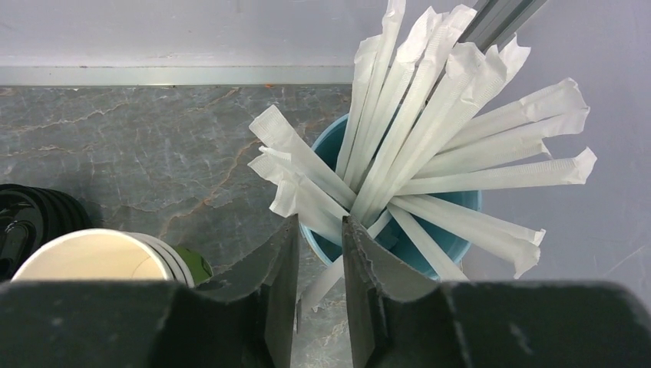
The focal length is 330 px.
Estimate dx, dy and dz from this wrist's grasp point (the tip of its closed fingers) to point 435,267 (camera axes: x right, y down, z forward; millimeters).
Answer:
(61, 27, 25)

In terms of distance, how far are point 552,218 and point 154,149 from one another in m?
0.355

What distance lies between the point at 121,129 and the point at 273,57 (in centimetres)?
17.2

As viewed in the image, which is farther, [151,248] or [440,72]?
[151,248]

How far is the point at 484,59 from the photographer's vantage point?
0.474ft

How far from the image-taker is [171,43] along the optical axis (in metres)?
0.320

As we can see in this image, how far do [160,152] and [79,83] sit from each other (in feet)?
0.373

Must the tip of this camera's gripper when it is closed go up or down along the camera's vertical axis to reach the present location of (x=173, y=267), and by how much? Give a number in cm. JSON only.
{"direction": "down", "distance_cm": 3.2}

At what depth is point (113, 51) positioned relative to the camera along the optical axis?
1.082ft

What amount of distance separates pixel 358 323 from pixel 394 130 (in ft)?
0.402

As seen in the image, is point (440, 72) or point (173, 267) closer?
point (440, 72)

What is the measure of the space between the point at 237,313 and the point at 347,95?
1.106ft

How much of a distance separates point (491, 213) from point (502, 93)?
0.111 m

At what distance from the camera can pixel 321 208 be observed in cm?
16.5

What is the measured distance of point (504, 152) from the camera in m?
0.164

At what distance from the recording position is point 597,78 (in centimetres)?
20.0

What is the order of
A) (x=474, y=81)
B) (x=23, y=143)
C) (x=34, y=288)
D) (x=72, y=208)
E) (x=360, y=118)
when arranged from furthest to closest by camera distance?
(x=23, y=143)
(x=72, y=208)
(x=360, y=118)
(x=474, y=81)
(x=34, y=288)

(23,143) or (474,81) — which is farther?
(23,143)

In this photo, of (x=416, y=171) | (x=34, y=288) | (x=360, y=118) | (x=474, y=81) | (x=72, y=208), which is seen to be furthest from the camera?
(x=72, y=208)

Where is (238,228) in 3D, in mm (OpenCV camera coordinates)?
(-84, 43, 327)

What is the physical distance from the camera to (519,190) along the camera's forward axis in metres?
0.274

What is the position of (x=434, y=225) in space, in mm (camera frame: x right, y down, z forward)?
(71, 26, 212)

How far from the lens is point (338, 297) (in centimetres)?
32.3

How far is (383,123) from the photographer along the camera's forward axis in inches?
7.15

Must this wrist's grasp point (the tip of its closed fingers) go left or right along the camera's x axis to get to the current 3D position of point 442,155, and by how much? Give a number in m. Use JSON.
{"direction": "right", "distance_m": 0.071}

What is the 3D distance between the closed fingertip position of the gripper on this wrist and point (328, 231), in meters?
0.025

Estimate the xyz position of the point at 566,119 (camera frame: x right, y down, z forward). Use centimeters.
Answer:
(10.1, -2.7, 13.7)
